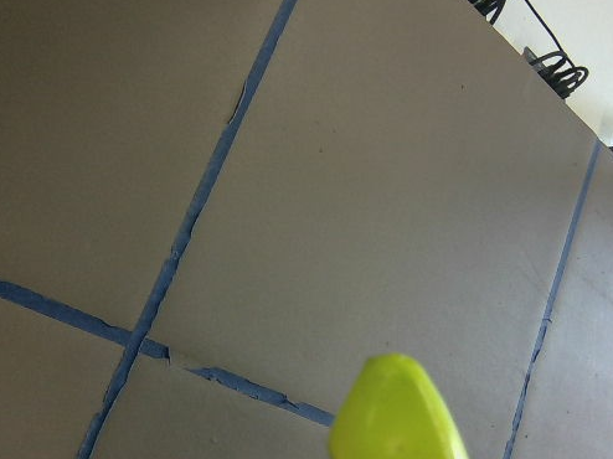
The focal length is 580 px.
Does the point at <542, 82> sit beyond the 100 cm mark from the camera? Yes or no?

no

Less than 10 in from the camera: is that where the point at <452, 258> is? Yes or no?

no

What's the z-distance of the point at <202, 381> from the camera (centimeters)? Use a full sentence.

The z-distance from the camera to the point at <202, 381> is 39.0 cm.

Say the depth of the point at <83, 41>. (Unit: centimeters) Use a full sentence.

The point at <83, 41> is at a depth of 35.3 cm.

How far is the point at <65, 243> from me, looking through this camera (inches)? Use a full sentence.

The point at <65, 243> sits 13.5 in from the camera.

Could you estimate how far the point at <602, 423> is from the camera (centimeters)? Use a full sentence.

The range from the camera to the point at <602, 423> is 66.3 cm.

